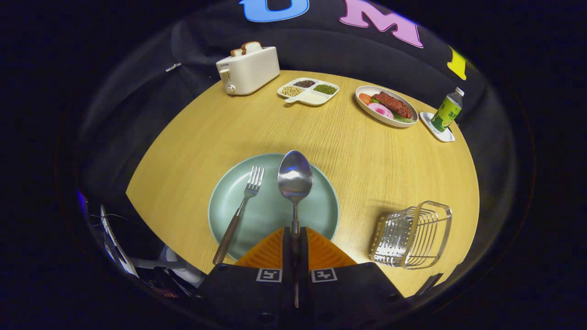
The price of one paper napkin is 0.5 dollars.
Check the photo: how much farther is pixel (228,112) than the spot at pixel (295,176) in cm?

Approx. 21.4 centimeters.

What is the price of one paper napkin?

One paper napkin costs 0.5 dollars.

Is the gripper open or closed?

Closed, holding the spoon

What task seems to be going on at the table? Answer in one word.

Tableware-arranging

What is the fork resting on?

The fork is resting on the green plate.

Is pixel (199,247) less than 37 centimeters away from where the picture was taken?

Yes.

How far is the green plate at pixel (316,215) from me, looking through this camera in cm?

Approx. 22.3 centimeters.

